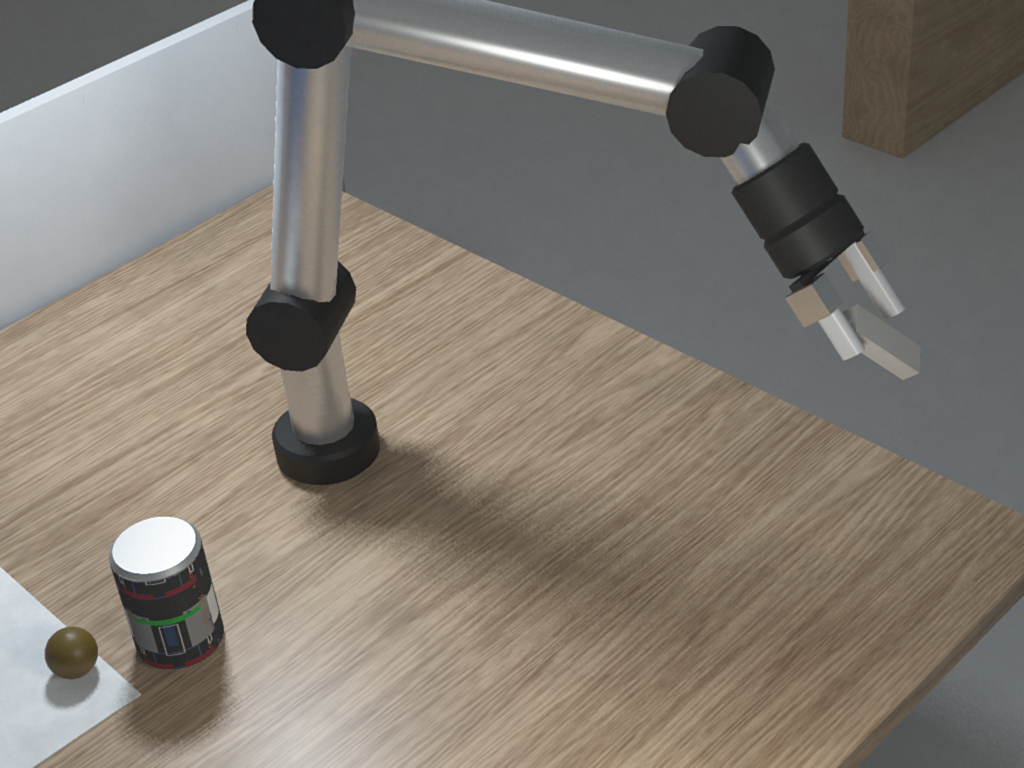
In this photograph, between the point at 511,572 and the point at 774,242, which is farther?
the point at 511,572

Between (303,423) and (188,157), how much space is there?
508mm

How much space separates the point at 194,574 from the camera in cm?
132.5

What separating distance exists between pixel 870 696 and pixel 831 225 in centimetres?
36.7

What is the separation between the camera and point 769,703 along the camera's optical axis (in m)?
1.293

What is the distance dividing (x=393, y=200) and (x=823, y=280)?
2.076m

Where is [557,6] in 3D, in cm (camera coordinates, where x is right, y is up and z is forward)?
(10.8, 89.7, 395.6)

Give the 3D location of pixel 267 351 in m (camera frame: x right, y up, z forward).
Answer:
(-0.215, 0.029, 1.464)

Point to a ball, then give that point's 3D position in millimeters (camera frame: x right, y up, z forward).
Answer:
(71, 652), at (-355, -217, 1344)

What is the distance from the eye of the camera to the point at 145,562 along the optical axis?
4.313 ft

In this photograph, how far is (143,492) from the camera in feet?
5.103

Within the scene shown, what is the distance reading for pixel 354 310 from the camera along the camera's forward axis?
176.8cm

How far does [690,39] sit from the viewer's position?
3763 mm

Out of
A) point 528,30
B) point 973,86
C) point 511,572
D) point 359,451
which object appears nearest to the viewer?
point 528,30

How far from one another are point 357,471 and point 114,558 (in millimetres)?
286

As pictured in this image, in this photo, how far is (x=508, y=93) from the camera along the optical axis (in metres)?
3.624

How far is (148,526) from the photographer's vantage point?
1.349m

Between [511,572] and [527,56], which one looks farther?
[511,572]
